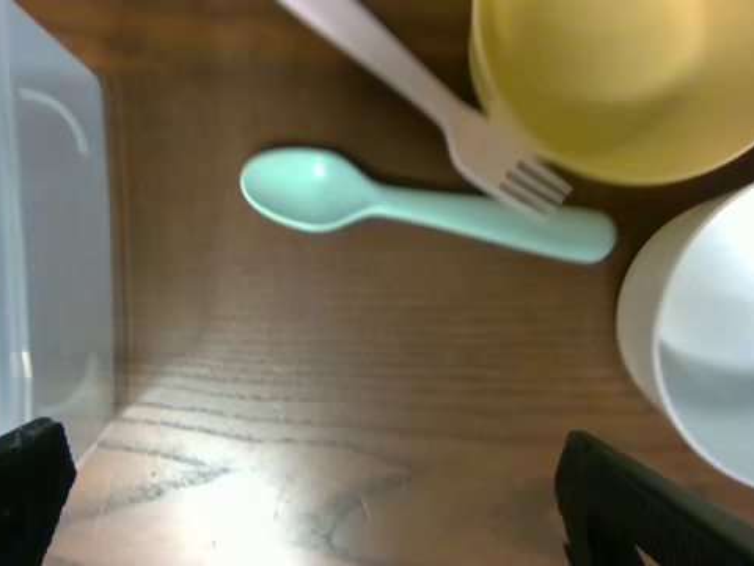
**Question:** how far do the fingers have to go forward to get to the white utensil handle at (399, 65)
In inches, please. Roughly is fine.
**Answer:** 6 in

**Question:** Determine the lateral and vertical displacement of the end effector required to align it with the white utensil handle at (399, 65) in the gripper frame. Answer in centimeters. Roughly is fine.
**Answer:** right: 4 cm, up: 6 cm

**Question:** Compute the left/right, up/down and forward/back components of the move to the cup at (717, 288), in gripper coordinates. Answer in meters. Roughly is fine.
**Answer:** right: 0.18 m, down: 0.02 m, forward: 0.13 m

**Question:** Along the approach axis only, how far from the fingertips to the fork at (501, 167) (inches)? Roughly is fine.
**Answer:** 6 in

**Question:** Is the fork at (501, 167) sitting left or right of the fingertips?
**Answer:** right

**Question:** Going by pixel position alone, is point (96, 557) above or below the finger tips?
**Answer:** below

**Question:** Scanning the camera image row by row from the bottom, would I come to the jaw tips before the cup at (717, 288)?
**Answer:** yes

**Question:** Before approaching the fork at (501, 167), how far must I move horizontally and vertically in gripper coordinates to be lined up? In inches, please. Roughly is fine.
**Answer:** right: 3 in, up: 1 in

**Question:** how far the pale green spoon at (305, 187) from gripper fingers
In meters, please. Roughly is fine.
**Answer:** 0.14 m

